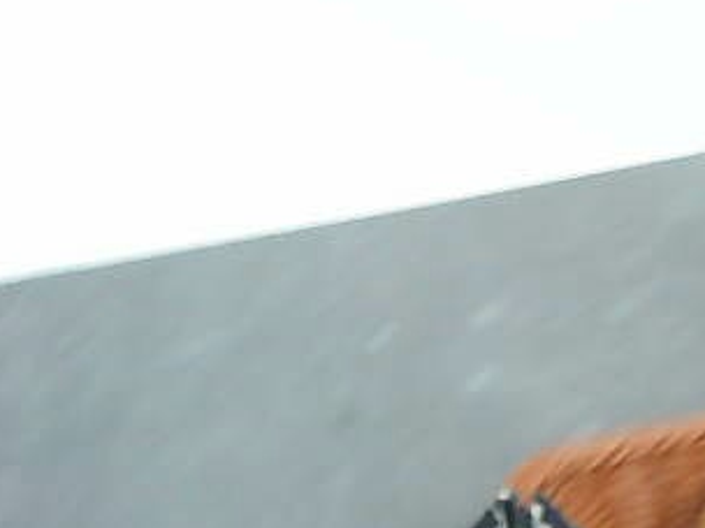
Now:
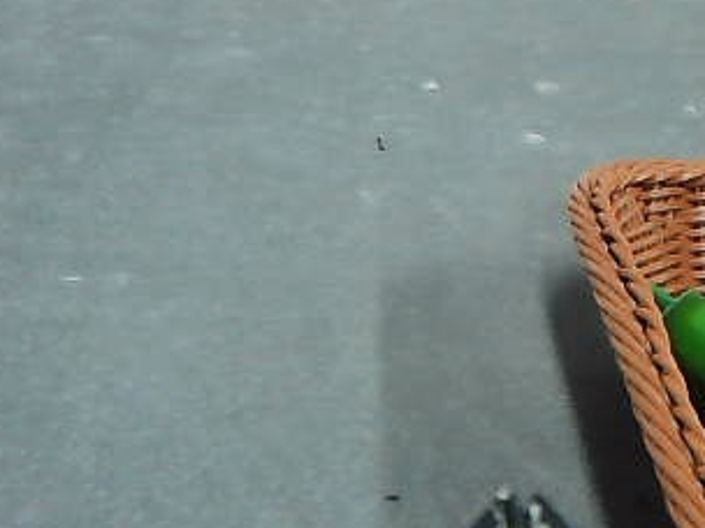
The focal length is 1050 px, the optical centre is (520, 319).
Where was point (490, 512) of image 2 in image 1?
on the gripper
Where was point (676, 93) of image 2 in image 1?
[604, 296]
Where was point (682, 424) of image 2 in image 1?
out of view
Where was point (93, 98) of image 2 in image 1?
[84, 428]
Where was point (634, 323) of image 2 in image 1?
out of view
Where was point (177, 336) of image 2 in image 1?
out of view
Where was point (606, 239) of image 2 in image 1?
out of view
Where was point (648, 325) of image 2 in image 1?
out of view
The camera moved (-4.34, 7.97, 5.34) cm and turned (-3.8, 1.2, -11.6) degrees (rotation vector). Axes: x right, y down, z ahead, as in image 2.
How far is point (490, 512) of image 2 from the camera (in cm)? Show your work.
In image 1: it moves with the camera, so can't triangulate
Depth by eye ≈ 12.6 cm
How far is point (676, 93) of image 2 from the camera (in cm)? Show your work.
In image 1: (604, 296)
Lens distortion: small
With the camera's turn undone = (604, 296) rotated by (3.8, -1.2, 11.6) degrees = (592, 242)
Parallax in y = 242 - 93 = 149 px
Pixels from centre = 242 - 319 = -77 px
Depth = (focal length × move down - pixels from centre × move ahead) / parallax = (1050 × 7.97 - (-77) × 5.34) / 149 = (8368.5 - (-411.18)) / 149 = 8779.68 / 149 = 58.9 cm
